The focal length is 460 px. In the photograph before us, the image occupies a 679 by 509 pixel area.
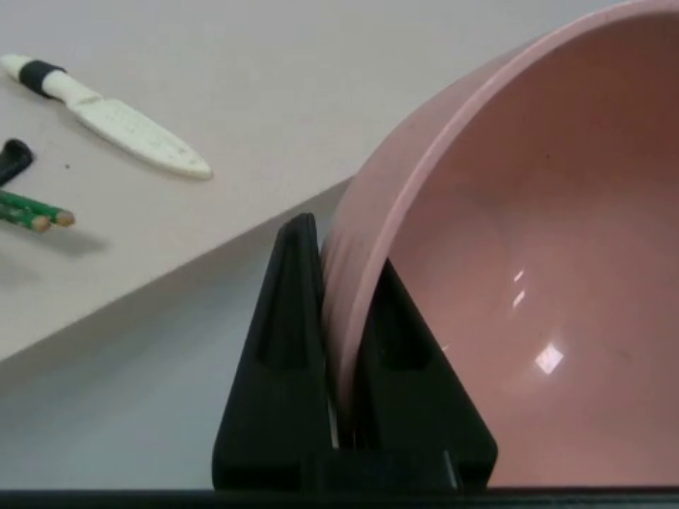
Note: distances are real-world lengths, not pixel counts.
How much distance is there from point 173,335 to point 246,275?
5.0 cm

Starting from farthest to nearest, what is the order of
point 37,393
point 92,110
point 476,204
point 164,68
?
point 164,68 → point 92,110 → point 37,393 → point 476,204

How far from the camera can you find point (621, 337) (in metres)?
0.169

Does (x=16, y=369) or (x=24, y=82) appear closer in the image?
(x=16, y=369)

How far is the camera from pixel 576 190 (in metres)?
0.156

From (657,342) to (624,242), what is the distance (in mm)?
36

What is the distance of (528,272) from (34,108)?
0.323 meters

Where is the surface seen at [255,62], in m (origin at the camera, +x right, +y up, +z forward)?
(-0.069, 0.156, 0.377)

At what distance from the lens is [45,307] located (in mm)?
192

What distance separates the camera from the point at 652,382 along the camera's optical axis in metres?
0.165

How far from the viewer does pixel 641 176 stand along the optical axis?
149mm

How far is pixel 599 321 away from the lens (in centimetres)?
17.0

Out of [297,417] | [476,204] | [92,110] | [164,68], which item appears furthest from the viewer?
[164,68]

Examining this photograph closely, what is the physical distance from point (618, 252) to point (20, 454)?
0.862 ft

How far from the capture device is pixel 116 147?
274 mm

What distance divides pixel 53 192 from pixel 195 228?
8.8 cm

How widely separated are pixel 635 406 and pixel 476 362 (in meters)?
0.054

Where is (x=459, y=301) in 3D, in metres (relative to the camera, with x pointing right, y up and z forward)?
(0.040, -0.016, 0.161)

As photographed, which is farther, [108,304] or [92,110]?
[92,110]

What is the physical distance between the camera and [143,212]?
0.238 metres

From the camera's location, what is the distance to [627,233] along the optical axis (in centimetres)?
16.1

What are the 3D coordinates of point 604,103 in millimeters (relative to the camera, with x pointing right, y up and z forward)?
(70, 40, 131)

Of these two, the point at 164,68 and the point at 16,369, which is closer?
the point at 16,369
